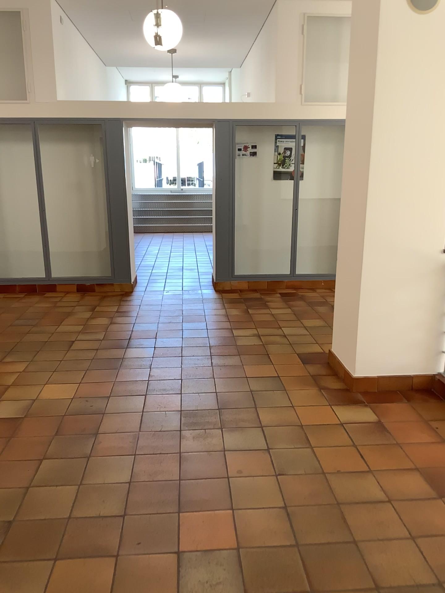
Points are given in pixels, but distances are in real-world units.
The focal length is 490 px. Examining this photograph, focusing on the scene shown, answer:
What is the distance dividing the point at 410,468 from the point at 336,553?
788 millimetres

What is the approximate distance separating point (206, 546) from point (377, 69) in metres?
2.83

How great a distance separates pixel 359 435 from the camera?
2945 millimetres

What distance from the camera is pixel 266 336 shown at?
15.3 ft

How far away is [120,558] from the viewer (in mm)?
2025

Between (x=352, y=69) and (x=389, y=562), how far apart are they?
295 centimetres

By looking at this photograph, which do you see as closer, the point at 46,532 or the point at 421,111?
the point at 46,532

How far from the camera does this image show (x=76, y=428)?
3008mm

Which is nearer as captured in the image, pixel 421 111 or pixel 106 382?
pixel 421 111

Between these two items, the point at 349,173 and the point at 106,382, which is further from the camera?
the point at 106,382

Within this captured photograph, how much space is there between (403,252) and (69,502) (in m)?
2.55

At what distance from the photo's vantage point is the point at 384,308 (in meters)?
3.44

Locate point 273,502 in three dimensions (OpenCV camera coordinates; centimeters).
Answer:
(25, 102, 236)

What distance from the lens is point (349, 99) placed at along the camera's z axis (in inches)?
133

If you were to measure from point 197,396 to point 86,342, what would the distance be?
1.45 m

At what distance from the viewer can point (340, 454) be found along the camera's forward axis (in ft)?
9.04

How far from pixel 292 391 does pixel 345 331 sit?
627mm

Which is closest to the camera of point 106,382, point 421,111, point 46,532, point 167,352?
point 46,532

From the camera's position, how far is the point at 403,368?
3.57 m

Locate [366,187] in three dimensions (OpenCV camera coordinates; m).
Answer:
(0.95, -0.67, 3.23)

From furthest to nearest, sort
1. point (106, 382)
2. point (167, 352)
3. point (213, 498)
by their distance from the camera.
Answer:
point (167, 352) > point (106, 382) > point (213, 498)

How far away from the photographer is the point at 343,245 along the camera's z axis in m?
3.56

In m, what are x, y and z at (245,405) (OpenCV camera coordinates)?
(0.16, 0.78, 3.32)
